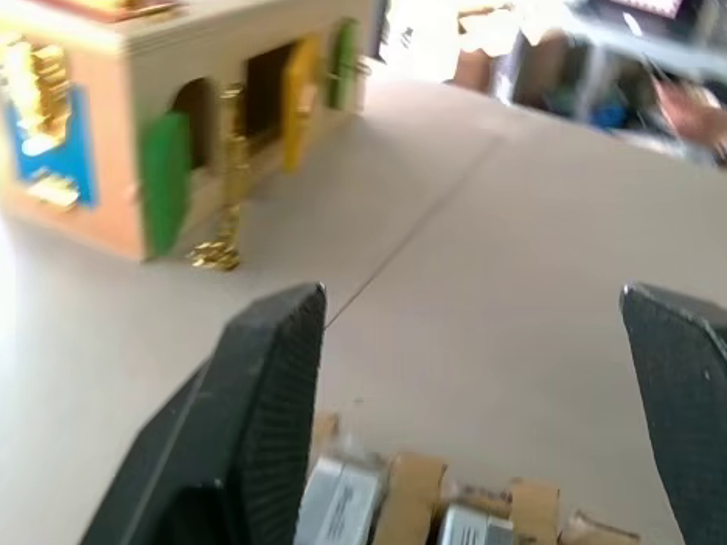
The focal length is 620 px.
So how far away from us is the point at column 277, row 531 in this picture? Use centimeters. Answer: 7.5 cm or so.
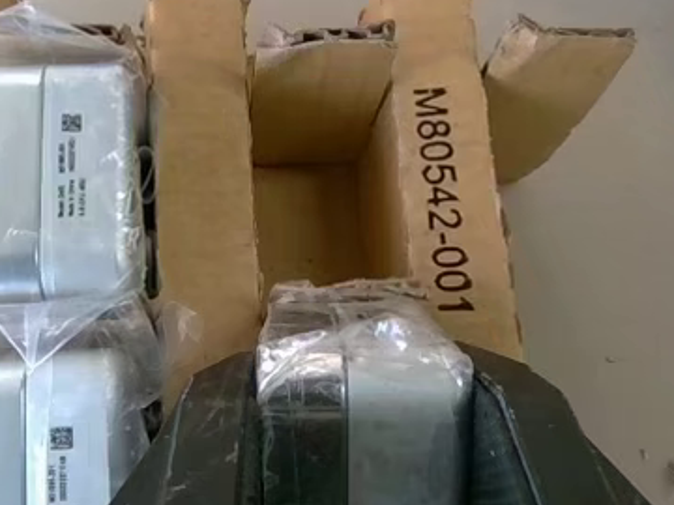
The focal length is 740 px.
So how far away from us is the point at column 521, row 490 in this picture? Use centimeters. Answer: 6.7 cm or so.
